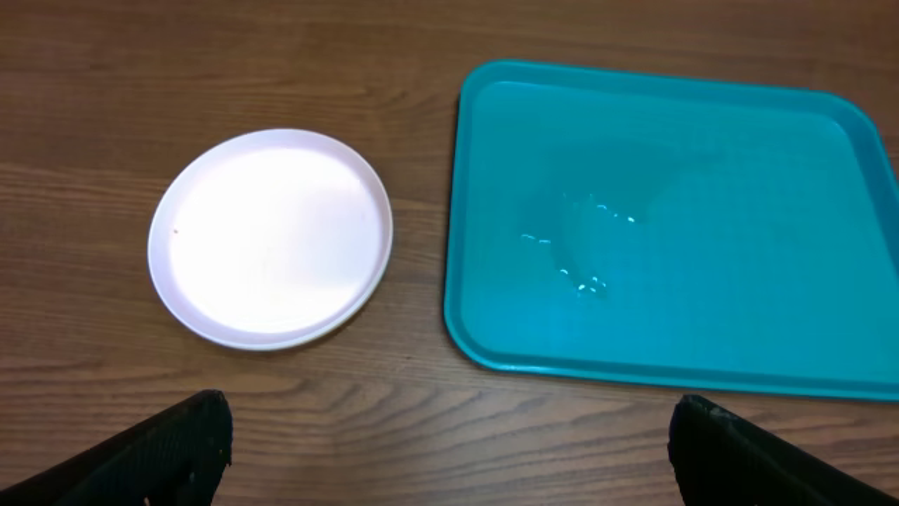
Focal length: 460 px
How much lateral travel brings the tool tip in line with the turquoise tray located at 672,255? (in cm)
19.2 centimeters to the right
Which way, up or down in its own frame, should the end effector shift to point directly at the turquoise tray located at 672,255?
down
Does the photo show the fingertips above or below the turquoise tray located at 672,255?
below
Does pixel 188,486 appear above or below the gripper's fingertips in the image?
below
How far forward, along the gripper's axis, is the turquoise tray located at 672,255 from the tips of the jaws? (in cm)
28.4 centimeters
